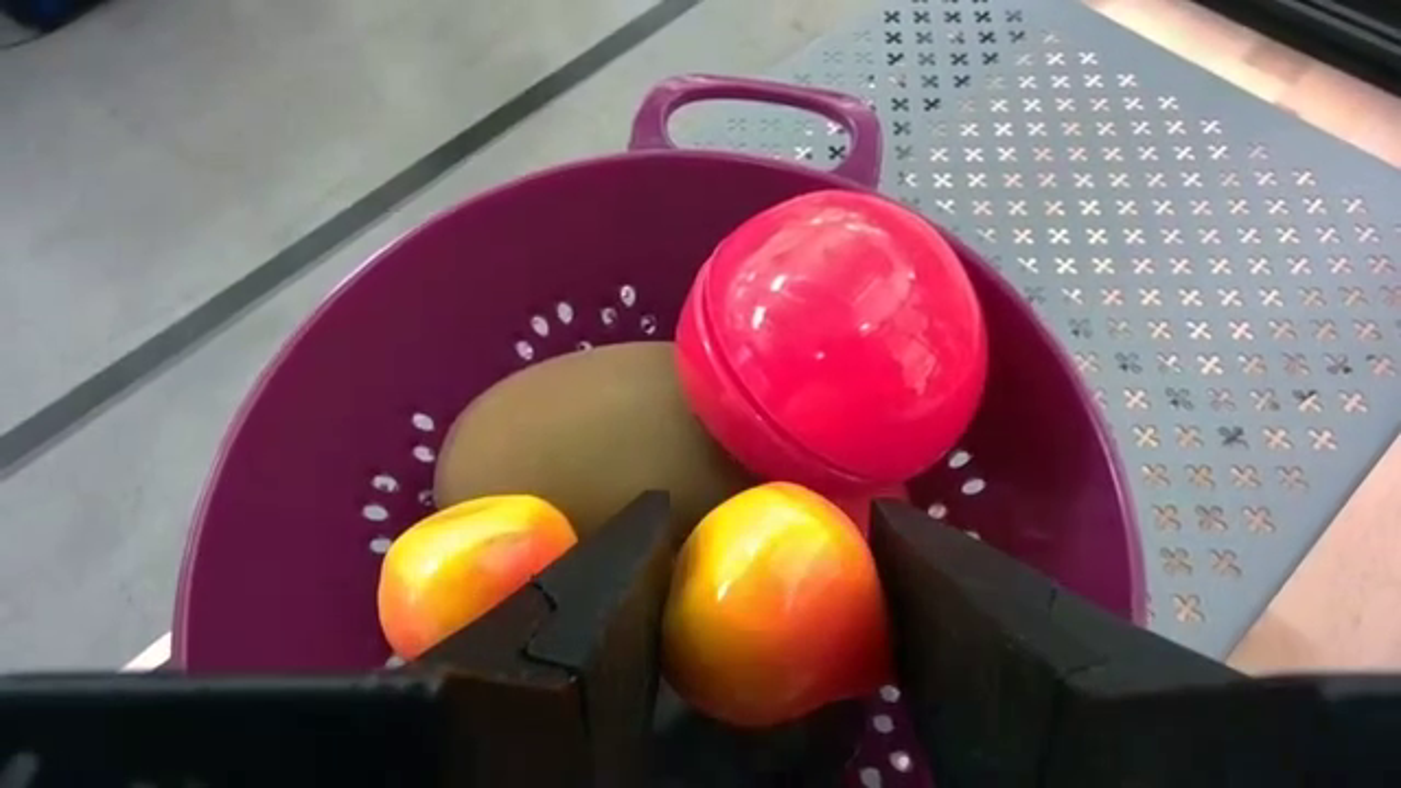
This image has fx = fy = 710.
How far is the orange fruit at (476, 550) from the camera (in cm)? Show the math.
Physical size ≈ 3.1 cm
Edge pixels: (379, 615), (549, 502)
Apparent size = √((549 − 379)² + (615 − 502)²) = 204 px
Depth = focal length × physical size / apparent size = 710 × 3.1 / 204 = 10.8 cm
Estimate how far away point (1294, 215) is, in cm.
21.3
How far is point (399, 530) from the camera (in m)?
0.148
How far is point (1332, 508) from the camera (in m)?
0.174
